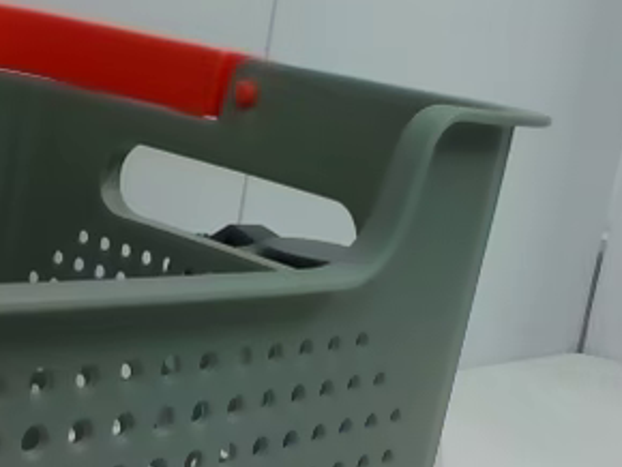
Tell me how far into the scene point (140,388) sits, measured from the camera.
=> about 23.7 centimetres
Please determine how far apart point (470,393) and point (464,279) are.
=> about 51.2 centimetres
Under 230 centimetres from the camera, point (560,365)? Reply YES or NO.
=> YES
